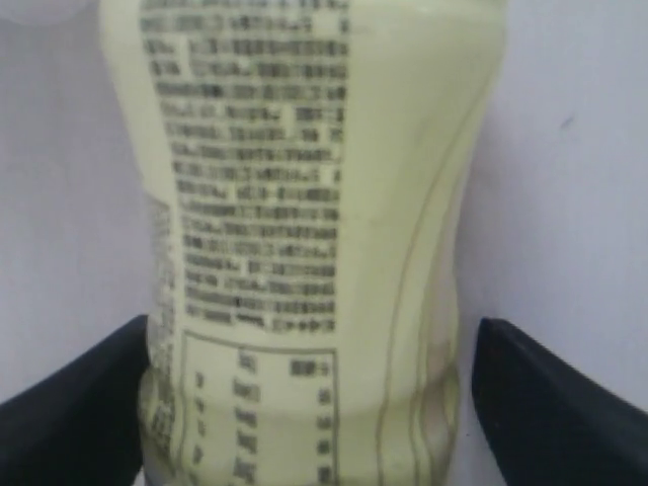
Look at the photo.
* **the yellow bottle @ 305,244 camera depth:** 6.3 cm
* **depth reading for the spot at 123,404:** 9.5 cm
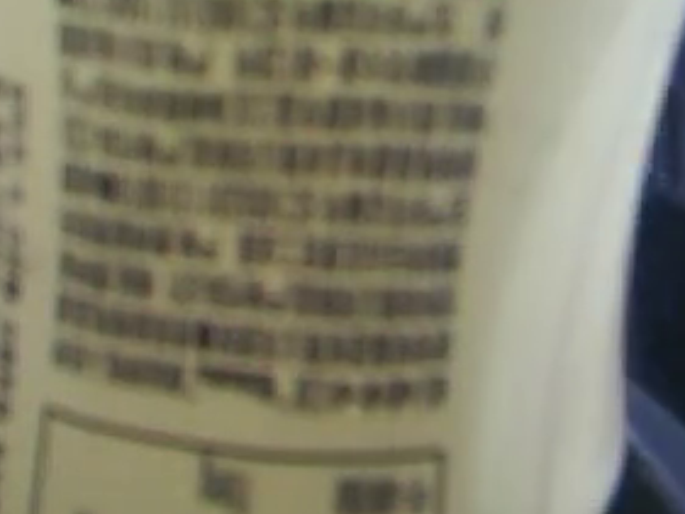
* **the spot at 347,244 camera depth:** 6.4 cm
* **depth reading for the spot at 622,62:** 6.8 cm
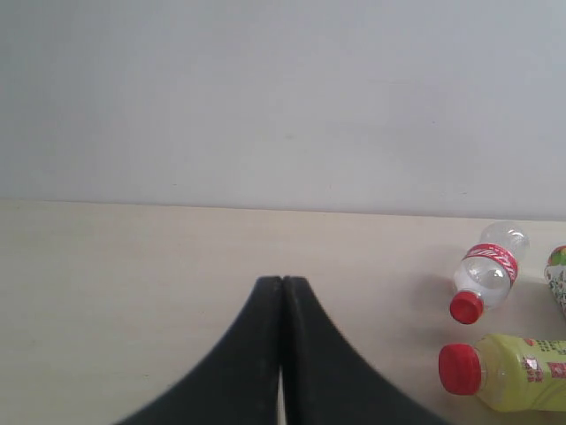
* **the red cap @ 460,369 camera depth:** 37.1 cm
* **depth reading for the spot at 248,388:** 6.8 cm
